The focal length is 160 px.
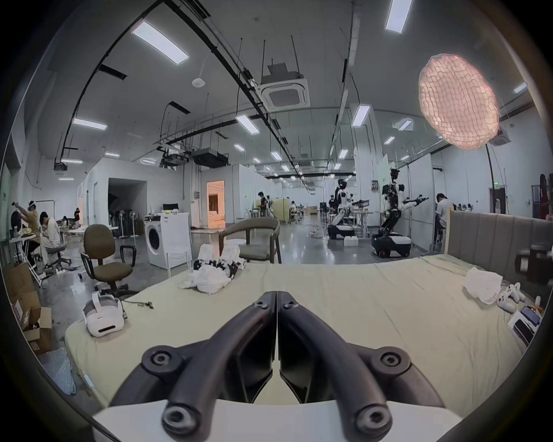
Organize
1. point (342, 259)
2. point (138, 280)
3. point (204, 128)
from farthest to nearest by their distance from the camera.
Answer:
point (204, 128)
point (342, 259)
point (138, 280)

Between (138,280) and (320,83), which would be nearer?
(138,280)

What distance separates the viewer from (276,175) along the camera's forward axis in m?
7.945

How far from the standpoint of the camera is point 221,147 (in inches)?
279.87

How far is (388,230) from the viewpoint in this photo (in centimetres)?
238.5

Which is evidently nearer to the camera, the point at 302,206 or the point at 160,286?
the point at 160,286

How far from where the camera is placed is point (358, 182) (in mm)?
5541

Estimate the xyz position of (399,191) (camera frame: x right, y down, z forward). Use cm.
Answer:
(198.0, -48.8, 212.2)

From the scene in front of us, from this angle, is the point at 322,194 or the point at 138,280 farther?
the point at 322,194

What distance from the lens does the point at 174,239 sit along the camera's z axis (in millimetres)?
2191

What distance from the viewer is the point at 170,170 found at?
6.514 m

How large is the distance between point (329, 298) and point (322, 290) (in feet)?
0.269

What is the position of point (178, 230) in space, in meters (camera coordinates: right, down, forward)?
(-1.555, 0.142, 2.290)

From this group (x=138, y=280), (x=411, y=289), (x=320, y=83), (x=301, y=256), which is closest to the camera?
(x=411, y=289)

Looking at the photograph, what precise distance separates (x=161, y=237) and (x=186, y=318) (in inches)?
79.70

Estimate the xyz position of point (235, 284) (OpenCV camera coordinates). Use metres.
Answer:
(-0.220, 0.337, 0.808)

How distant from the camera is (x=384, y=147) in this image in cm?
618.6

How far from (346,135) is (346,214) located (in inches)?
168.46

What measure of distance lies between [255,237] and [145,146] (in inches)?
289.89

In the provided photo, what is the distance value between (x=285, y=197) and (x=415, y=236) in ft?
19.757

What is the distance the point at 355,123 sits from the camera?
394.5 cm

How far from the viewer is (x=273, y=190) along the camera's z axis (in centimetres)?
808.1

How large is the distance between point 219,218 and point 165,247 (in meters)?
5.809
